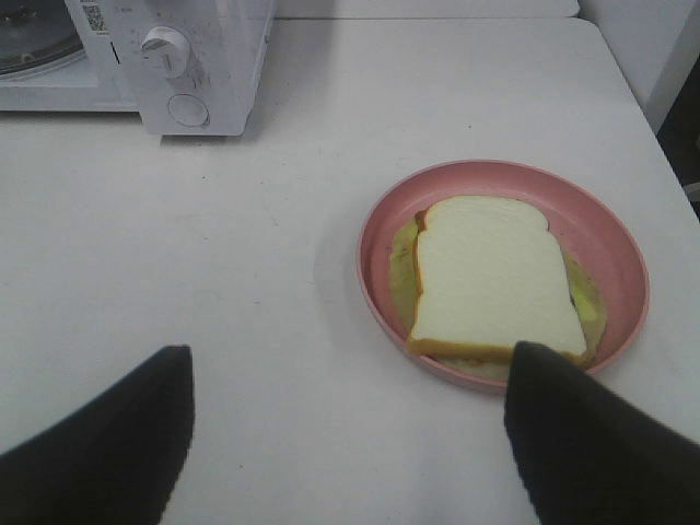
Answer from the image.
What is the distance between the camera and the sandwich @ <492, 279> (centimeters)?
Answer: About 36.6 cm.
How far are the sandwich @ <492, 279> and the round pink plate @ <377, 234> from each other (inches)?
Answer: About 4.2 in.
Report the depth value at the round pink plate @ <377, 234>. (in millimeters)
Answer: About 436 mm.
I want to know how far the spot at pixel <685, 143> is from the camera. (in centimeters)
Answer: About 59.6 cm.
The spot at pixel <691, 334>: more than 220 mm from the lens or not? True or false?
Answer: True.
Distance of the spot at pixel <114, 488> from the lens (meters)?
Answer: About 0.082 m.
